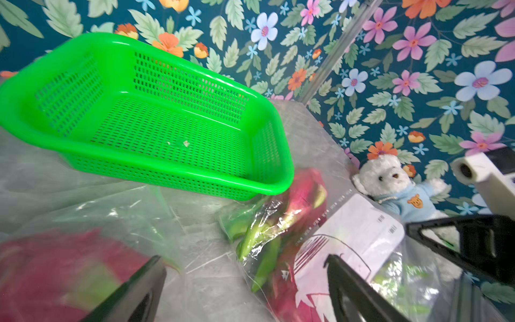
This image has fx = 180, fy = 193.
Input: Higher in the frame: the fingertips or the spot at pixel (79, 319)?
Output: the fingertips
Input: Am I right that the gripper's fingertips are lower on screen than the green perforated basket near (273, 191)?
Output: yes
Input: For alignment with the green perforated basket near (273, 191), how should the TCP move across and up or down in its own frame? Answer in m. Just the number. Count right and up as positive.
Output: [0.037, -0.070]
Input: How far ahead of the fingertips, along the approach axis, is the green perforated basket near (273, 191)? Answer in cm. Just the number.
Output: 15.8
